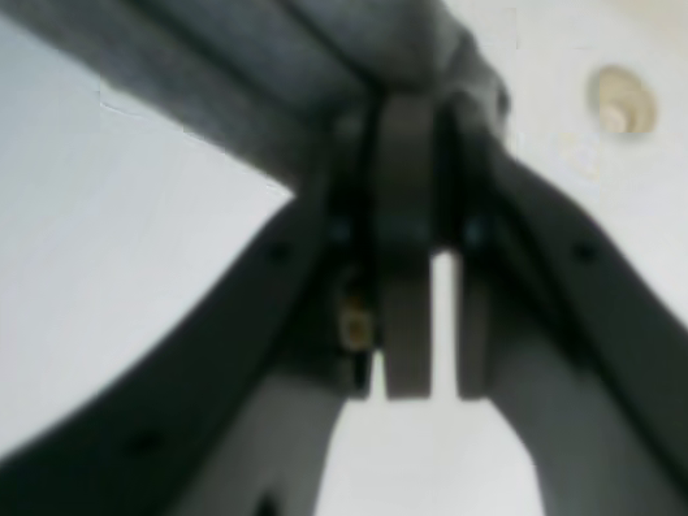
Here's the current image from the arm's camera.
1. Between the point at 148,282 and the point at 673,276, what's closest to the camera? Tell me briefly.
That's the point at 148,282.
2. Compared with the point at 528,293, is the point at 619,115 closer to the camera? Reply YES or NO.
NO.
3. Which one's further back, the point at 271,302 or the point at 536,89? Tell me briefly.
The point at 536,89 is further.
